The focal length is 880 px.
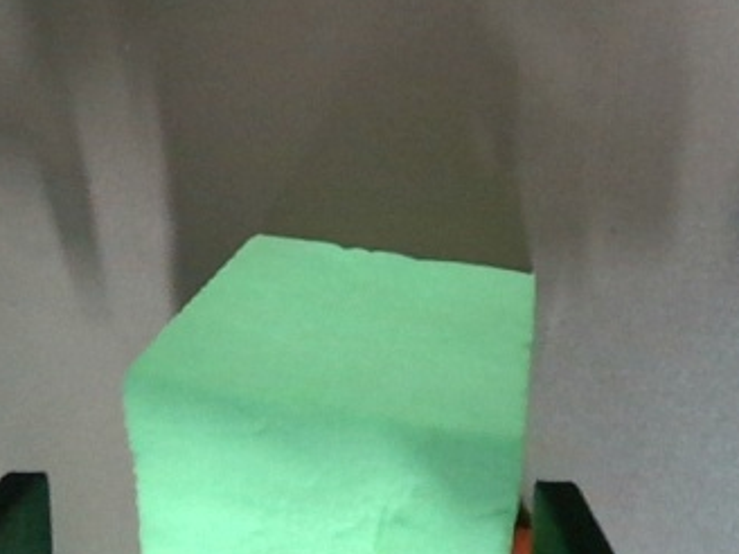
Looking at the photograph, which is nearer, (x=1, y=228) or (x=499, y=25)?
(x=499, y=25)

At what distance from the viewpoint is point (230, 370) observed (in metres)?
0.137

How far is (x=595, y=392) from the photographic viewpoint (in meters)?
0.178

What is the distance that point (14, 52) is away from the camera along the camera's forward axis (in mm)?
182

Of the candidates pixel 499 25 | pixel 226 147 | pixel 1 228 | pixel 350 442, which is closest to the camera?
pixel 350 442

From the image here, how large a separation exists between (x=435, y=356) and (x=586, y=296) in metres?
0.045

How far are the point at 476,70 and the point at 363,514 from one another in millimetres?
81

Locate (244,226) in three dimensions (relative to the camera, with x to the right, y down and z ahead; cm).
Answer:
(-2.6, -1.1, 18.4)

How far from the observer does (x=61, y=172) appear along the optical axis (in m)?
0.190

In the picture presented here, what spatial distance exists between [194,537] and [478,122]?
0.287 ft

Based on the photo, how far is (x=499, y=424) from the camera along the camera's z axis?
12.3 cm

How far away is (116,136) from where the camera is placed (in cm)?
18.4

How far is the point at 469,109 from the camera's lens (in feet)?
0.532

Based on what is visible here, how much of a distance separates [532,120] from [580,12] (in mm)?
21

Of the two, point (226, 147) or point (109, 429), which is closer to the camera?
point (226, 147)

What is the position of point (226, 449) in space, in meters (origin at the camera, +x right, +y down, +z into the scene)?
(-0.021, 0.025, 0.132)

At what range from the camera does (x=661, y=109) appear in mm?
153

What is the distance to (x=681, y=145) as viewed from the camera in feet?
0.509

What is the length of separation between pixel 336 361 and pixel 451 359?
0.018 metres

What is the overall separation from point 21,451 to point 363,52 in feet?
0.457

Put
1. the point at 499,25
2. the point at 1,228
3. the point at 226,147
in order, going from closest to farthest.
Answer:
1. the point at 499,25
2. the point at 226,147
3. the point at 1,228

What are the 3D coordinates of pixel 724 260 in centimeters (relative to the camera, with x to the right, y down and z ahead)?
(6.5, -0.3, 16.1)
